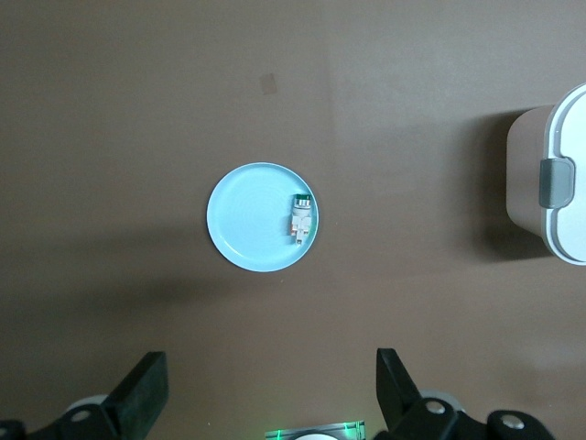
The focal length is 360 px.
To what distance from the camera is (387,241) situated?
613 millimetres

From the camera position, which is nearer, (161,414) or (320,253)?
(320,253)

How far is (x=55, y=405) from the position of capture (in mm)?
664

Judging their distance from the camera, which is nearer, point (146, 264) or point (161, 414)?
point (146, 264)

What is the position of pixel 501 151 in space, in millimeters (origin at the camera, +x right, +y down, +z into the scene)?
(341, -120, 585)

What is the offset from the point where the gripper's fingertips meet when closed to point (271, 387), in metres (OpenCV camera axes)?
(-0.036, 0.245, 0.502)

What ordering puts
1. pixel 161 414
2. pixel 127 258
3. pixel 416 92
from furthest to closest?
1. pixel 161 414
2. pixel 127 258
3. pixel 416 92

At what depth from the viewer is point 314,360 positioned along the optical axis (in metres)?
0.656

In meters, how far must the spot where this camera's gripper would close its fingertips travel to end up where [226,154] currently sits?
0.460

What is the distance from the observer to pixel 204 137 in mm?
571

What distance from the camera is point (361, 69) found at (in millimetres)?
555

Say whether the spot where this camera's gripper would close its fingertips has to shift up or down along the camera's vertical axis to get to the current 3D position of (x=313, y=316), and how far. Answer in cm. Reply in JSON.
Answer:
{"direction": "down", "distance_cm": 10.5}

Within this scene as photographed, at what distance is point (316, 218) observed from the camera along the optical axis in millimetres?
586

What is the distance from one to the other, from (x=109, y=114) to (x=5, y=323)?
0.420 metres

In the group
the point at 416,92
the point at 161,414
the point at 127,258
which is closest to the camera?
the point at 416,92

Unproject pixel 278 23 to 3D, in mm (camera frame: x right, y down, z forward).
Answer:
(-26, -306, 539)

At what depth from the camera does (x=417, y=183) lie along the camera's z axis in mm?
594

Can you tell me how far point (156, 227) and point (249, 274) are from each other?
177 mm

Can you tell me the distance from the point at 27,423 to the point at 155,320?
0.331 metres

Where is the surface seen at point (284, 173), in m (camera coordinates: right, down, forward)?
(-0.019, -0.082, 0.580)

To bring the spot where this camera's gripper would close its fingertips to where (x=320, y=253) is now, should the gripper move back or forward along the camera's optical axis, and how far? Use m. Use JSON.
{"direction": "forward", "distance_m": 0.451}

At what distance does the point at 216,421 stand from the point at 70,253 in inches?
16.14

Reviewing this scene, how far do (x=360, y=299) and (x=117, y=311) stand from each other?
0.433 metres

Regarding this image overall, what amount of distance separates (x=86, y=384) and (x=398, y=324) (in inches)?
23.24

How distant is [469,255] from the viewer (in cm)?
62.1

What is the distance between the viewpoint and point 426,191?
1.957 ft
